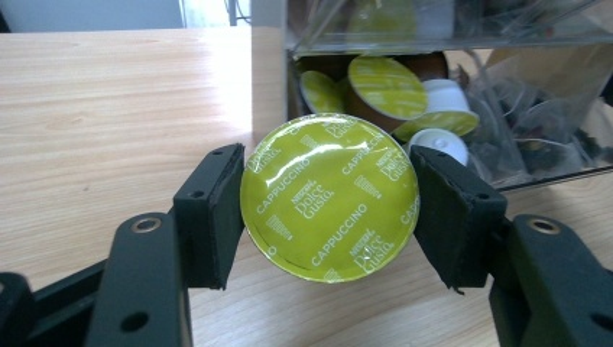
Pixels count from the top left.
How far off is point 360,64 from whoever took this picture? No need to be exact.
Close to 19 cm.

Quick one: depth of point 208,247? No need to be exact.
7 cm from the camera.

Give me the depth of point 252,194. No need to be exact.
Its depth is about 9 cm.

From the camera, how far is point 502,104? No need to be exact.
Depth: 24 cm.

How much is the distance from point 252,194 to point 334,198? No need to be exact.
Estimated: 2 cm.

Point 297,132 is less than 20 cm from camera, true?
Yes

